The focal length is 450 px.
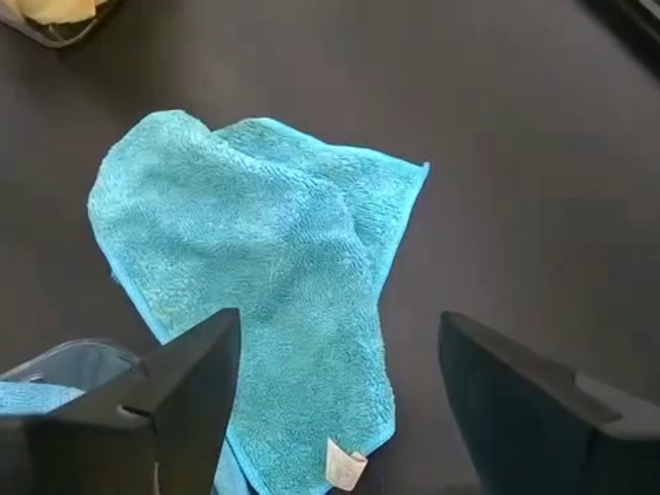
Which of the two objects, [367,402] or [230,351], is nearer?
[230,351]

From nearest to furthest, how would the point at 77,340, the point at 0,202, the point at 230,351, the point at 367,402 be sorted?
the point at 230,351, the point at 367,402, the point at 77,340, the point at 0,202

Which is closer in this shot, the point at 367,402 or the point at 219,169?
the point at 367,402

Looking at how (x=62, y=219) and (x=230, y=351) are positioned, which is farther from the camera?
(x=62, y=219)

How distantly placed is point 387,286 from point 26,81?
1.114 ft

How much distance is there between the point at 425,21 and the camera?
1.145 ft

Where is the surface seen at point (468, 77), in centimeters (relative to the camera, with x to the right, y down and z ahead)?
(10.0, -12.4, 33.0)

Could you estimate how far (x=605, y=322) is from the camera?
271 millimetres

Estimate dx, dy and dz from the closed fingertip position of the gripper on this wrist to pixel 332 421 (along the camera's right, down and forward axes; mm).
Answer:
(-3, 80, 144)

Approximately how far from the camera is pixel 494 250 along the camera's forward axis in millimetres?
288

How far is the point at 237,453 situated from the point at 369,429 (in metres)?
0.076

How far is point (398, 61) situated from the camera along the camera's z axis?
0.338m

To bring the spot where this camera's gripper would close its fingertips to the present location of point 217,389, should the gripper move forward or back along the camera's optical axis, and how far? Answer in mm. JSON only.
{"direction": "back", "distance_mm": 28}

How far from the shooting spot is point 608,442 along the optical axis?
0.058 metres

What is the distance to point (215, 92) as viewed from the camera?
0.338 meters

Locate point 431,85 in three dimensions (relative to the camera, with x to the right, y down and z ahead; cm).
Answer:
(7.3, -11.8, 32.9)

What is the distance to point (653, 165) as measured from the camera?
0.301 m

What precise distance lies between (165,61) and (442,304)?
11.18 inches

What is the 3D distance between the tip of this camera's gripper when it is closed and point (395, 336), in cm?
17.2

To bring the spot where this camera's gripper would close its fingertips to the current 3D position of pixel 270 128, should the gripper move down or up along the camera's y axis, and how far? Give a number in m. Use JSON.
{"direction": "up", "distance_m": 0.104}

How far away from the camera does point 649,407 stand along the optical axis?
66 millimetres

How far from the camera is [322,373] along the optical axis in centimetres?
26.1

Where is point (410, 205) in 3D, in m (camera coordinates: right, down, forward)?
(0.052, -0.028, 0.296)

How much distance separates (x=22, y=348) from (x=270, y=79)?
0.852 ft

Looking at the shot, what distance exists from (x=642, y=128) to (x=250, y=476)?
0.335 m

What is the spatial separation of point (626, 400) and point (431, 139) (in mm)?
268

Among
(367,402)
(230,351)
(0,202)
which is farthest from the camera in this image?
(0,202)
